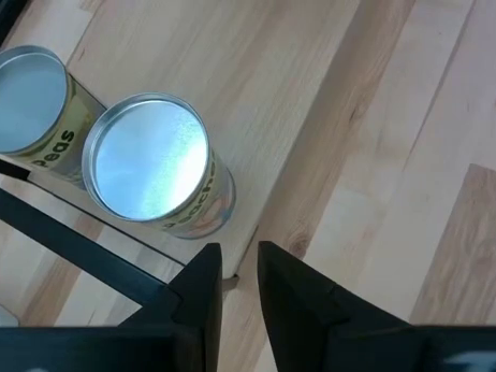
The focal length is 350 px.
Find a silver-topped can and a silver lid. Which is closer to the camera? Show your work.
Silver-topped can: at (32, 112), depth ≈ 19.8 cm
Silver lid: at (144, 162), depth ≈ 17.7 cm
Depths: 17.7 < 19.8
Closer to the camera: silver lid
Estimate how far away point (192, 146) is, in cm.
17.1
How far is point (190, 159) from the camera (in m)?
0.170
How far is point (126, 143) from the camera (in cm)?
18.2
